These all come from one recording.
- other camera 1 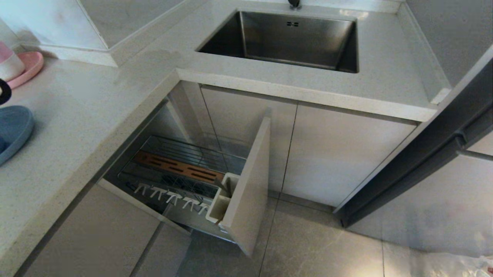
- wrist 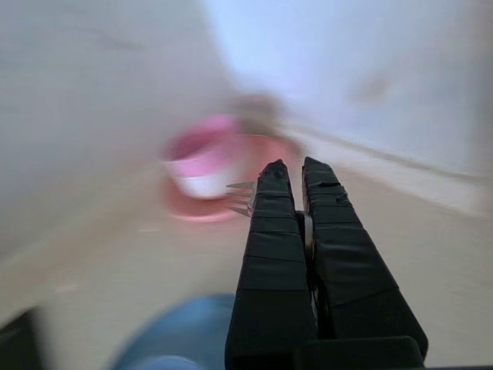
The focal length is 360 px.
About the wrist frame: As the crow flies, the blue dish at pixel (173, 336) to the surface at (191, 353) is 28 mm.
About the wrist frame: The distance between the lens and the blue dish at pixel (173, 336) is 358 mm.
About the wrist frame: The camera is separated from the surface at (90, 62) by 504 mm.
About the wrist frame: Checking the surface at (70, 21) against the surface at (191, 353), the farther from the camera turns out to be the surface at (70, 21).
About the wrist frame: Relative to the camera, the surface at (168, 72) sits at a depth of 570 mm.
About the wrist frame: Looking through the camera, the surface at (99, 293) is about 469 mm away.
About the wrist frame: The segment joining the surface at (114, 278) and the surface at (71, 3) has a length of 359 mm.
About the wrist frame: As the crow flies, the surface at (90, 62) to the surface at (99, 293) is 312 mm.
